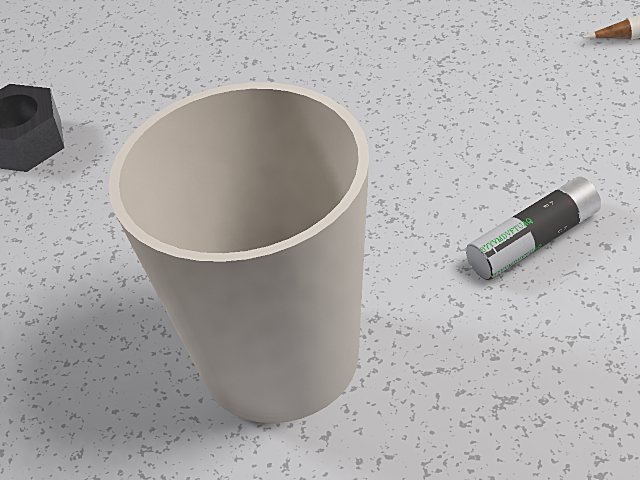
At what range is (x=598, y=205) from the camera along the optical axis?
0.446 metres

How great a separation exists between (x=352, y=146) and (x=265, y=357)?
67 mm

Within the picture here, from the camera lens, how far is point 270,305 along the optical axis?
35.5 cm

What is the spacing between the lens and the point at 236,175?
0.406m

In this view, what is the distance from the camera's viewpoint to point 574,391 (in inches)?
15.82

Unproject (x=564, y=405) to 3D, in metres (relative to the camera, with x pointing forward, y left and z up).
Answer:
(0.398, -0.076, -0.051)

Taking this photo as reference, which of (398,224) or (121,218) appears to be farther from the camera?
(398,224)

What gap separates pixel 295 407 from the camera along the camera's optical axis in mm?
400

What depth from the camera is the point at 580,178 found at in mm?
448

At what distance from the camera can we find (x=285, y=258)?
0.341m

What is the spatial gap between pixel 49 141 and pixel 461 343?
190 millimetres

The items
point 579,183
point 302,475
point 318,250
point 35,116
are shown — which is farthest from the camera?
point 35,116

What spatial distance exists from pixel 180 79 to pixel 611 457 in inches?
9.83

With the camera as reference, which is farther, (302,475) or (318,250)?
(302,475)

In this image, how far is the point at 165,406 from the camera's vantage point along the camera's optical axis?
416 mm

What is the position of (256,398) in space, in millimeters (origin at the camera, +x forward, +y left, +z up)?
(395, 20, -49)

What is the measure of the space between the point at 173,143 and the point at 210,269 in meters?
0.062

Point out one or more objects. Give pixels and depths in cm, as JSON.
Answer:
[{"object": "cup", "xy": [246, 197], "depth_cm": 41.1}, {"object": "battery", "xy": [533, 228], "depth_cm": 43.5}]
